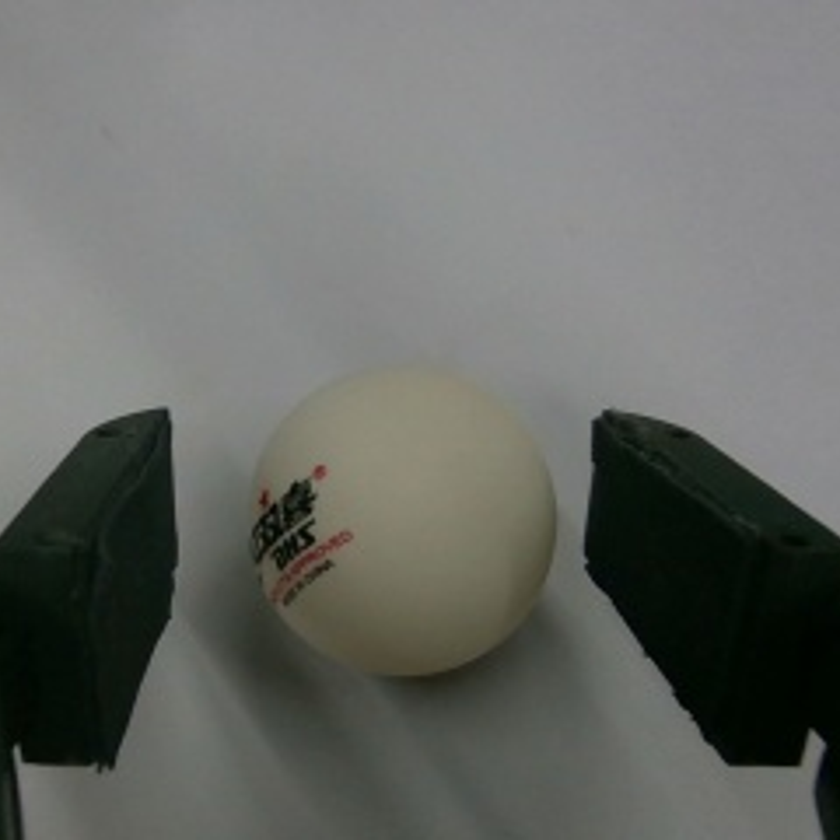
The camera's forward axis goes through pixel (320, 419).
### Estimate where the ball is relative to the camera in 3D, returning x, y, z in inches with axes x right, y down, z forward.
(0.3, 0.4, 3.2)

